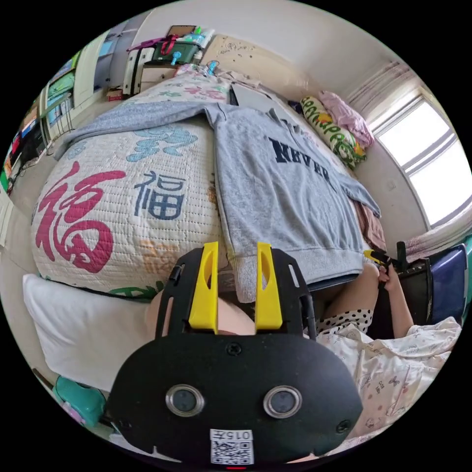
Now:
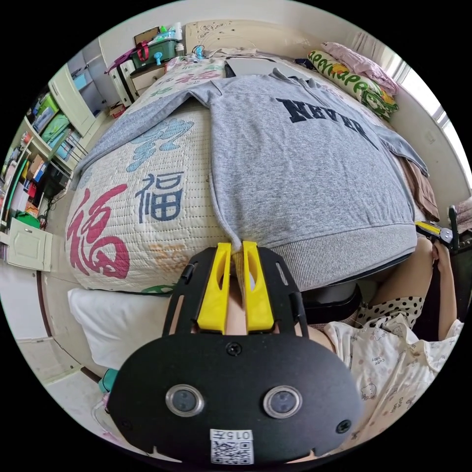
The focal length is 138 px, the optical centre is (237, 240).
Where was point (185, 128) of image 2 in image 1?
[189, 140]
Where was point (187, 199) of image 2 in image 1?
[188, 205]
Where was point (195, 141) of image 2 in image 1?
[197, 155]
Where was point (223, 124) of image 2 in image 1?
[227, 149]
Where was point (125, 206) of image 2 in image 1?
[120, 194]
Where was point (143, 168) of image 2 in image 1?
[145, 163]
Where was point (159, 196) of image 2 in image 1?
[160, 195]
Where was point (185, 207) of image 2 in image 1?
[185, 212]
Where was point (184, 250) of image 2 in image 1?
[176, 252]
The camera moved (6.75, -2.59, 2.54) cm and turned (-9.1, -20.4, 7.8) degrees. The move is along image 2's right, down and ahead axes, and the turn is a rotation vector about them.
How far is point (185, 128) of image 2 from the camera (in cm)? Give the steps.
Same point in image 1: (189, 140)
Lens distortion: too large to triangulate
Depth by eye ~ 26.5 cm
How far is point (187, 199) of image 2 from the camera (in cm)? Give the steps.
Same point in image 1: (188, 205)
Lens distortion: small
With the camera's turn undone = (188, 205) rotated by (9.1, 20.4, -7.8) degrees = (232, 187)
Shift in x = 232 - 187 = 45 px
Pixels from centre = 232 - 237 = -5 px
Depth = (focal length * move right - pixels from centre * move ahead) / shift = (138 * 6.75 - (-5) * 2.54) / 45 = (931.5 - (-12.7)) / 45 = 944.2 / 45 = 21.0 cm
